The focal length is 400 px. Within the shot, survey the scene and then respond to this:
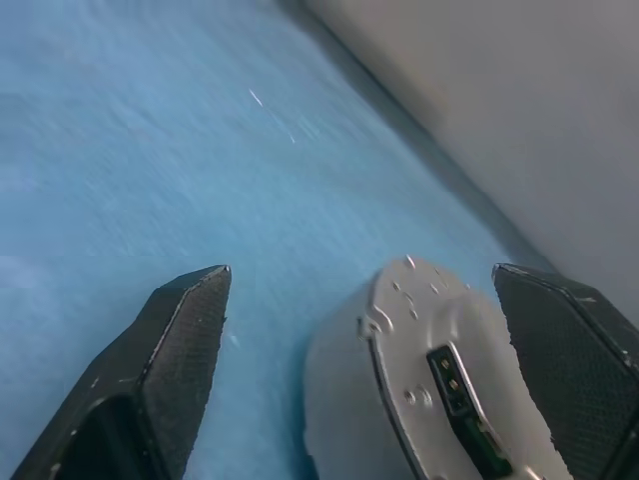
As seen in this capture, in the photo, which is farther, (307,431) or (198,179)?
(198,179)

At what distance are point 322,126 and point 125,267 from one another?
0.266 meters

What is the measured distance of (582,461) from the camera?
0.068m

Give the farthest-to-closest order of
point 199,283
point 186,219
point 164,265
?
point 186,219, point 164,265, point 199,283

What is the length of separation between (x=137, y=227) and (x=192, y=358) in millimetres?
71

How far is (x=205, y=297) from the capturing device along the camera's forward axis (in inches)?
3.43

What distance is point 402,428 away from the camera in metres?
0.092

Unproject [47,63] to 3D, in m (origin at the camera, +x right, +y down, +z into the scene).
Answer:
(-0.113, -0.075, 0.159)

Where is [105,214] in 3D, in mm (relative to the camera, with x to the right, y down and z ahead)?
(-70, -10, 127)

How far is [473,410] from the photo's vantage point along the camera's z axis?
0.100 metres

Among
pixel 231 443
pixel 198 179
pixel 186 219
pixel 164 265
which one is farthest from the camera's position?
pixel 198 179

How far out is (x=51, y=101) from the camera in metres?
0.145

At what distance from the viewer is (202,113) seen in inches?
8.67

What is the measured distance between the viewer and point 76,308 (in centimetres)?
10.1

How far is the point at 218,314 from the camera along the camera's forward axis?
0.096 m

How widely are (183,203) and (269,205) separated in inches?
2.10

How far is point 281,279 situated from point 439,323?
71 mm

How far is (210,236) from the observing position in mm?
154

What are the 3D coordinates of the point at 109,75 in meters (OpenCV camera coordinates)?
(-0.101, -0.081, 0.185)

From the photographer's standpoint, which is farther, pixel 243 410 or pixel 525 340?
pixel 243 410

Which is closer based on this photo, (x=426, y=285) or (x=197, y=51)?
(x=426, y=285)

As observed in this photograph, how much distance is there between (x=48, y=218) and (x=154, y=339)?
0.073 metres

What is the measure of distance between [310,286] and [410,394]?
0.086 meters
